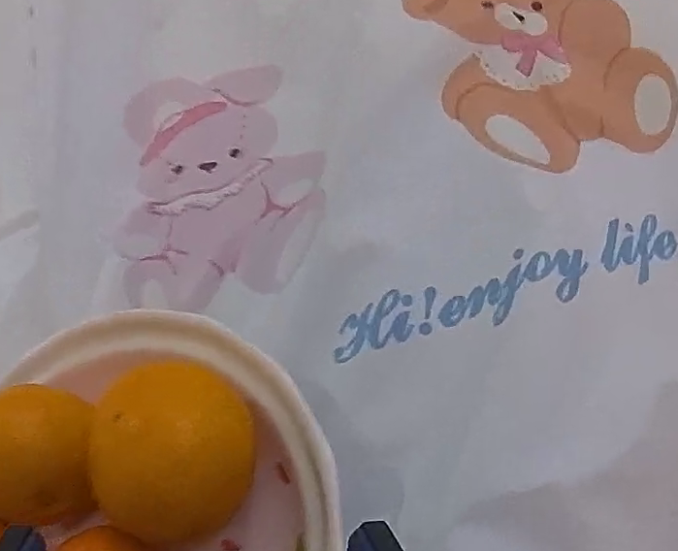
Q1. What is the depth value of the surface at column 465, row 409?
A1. It's roughly 18.6 cm from the lens.

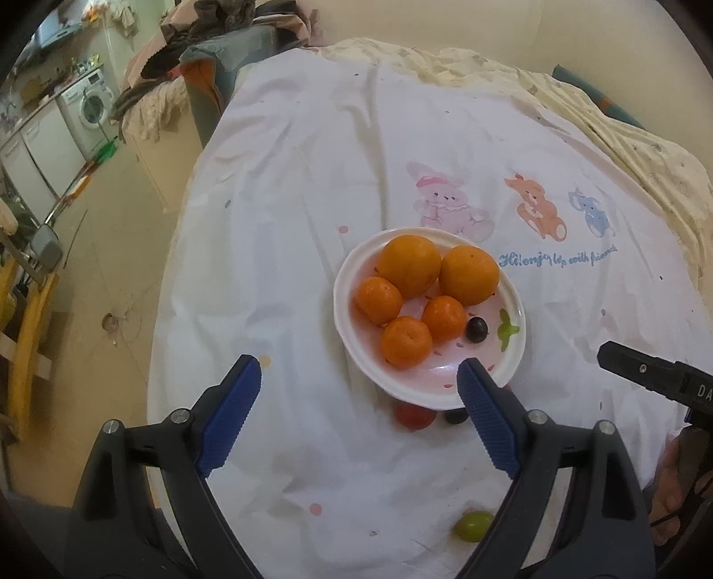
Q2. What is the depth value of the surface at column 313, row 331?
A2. It's roughly 23.8 cm from the lens.

